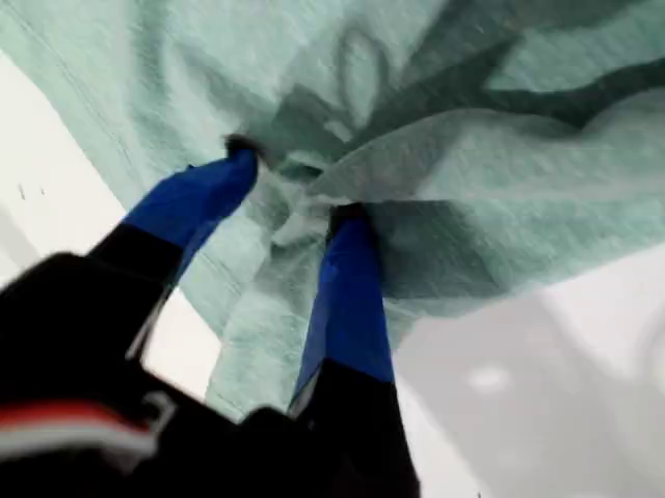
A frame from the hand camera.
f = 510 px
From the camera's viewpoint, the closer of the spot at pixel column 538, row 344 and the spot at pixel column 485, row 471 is the spot at pixel column 538, row 344.
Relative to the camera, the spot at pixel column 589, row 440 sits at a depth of 13.7 cm.
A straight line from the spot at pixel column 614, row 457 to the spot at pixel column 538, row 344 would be 3.5 cm long.
